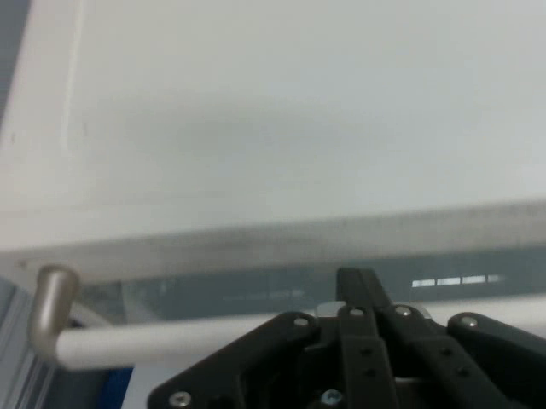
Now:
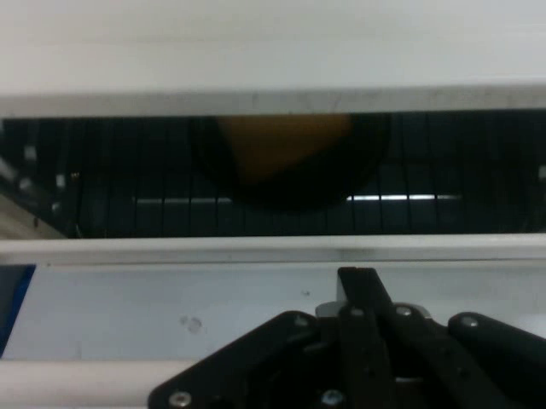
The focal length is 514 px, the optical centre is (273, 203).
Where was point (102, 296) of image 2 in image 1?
hidden
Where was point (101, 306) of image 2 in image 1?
hidden
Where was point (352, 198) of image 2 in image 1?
[415, 281]
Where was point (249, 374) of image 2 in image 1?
on the gripper
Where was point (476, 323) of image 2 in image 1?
on the gripper
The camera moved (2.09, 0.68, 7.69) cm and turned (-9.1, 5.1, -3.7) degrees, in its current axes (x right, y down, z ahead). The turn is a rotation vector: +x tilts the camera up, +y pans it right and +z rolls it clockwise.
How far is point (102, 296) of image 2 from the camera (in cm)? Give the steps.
Match in image 1: hidden, so can't triangulate
Depth by eye ~ 47.5 cm
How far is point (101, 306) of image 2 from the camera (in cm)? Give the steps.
Match in image 1: hidden, so can't triangulate
Depth by eye ~ 47.2 cm
